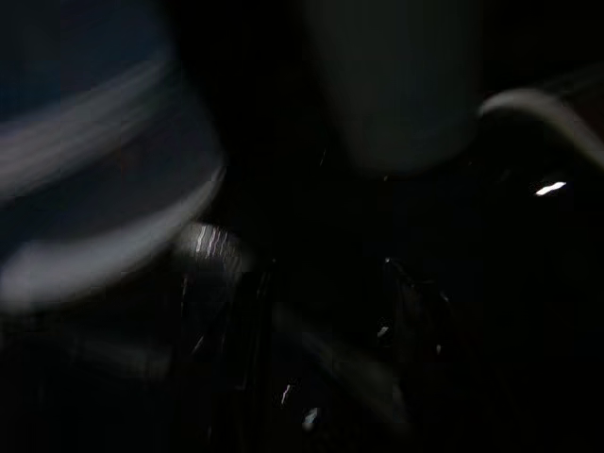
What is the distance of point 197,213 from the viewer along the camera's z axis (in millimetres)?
304

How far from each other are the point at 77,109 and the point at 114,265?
4.40 inches

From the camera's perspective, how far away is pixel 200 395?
0.211 ft

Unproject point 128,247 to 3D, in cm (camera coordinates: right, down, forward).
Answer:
(-13.4, 1.4, 28.6)

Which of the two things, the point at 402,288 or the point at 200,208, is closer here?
the point at 402,288

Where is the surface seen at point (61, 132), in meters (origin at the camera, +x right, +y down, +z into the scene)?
(-0.151, -0.060, 0.231)

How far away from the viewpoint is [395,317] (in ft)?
0.295

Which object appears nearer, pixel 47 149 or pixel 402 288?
pixel 402 288

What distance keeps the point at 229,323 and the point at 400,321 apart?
3.8cm

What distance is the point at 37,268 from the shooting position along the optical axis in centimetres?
27.5

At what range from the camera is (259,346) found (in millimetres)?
74

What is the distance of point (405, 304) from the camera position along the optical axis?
8.8 centimetres

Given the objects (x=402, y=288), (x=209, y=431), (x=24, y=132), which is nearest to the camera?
(x=209, y=431)

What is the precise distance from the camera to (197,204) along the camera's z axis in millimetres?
306

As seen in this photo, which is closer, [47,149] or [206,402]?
[206,402]

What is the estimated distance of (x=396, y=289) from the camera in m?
0.094

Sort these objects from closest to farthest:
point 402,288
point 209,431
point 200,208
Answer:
1. point 209,431
2. point 402,288
3. point 200,208

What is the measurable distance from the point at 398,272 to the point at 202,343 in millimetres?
51

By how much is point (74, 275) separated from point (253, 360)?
0.852ft

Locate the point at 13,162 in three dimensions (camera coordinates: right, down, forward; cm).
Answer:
(-17.8, -4.1, 22.7)

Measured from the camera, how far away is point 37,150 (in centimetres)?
23.0

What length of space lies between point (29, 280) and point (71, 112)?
129 millimetres
